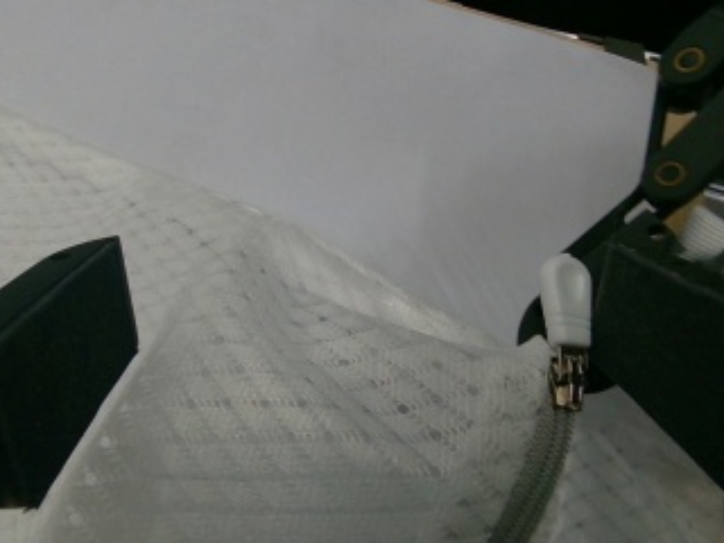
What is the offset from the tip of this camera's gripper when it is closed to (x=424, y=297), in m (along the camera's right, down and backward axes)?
(0.019, 0.007, -0.059)

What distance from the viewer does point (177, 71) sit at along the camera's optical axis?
0.21 m

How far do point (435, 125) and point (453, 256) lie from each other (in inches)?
2.59

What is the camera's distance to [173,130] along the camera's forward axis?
196 mm

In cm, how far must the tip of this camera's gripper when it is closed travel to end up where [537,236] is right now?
10.4

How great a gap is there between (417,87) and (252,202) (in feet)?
0.31

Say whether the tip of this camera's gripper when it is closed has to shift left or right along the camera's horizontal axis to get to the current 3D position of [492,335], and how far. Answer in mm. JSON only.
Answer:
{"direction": "right", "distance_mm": 41}

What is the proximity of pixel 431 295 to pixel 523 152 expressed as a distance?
0.275 feet

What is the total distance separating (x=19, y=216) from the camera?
0.16m

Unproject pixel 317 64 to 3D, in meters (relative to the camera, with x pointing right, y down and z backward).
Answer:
(-0.020, -0.093, -0.220)

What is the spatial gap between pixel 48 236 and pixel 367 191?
0.375 ft

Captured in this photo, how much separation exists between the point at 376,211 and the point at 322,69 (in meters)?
0.08

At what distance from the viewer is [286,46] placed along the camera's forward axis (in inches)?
8.76

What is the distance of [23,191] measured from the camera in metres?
0.16

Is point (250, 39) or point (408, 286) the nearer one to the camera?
point (408, 286)

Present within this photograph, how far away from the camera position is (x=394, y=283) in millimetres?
172

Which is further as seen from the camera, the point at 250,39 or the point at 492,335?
the point at 250,39

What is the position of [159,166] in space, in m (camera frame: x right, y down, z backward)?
(-0.079, -0.041, -0.186)

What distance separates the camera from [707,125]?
0.10 metres

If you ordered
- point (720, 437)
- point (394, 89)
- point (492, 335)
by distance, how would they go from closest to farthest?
1. point (720, 437)
2. point (492, 335)
3. point (394, 89)

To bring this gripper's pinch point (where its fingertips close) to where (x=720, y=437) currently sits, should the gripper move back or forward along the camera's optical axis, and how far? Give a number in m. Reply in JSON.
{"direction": "back", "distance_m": 0.046}

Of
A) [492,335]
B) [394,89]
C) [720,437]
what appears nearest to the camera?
[720,437]

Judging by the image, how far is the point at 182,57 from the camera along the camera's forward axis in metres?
0.21

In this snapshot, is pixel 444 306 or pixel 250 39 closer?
pixel 444 306

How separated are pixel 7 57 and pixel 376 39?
16.4 centimetres

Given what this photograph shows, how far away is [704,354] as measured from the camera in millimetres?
67

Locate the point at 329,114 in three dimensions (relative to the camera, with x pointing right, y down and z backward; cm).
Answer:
(-1.4, -6.7, -21.0)
